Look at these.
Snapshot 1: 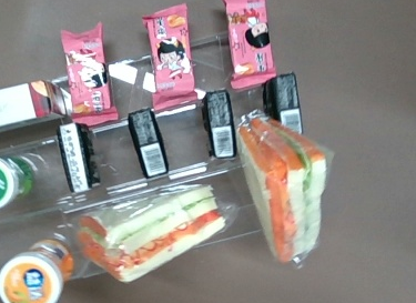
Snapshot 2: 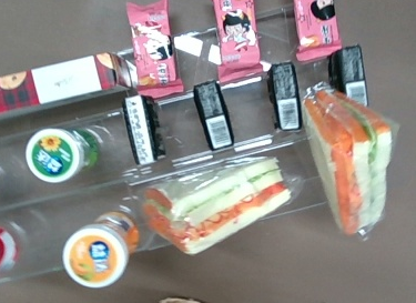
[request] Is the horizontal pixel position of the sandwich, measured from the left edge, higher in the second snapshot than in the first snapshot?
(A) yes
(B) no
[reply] (A) yes
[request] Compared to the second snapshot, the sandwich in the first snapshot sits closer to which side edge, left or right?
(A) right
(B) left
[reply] (B) left
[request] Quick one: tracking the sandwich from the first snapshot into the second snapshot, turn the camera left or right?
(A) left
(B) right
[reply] (B) right
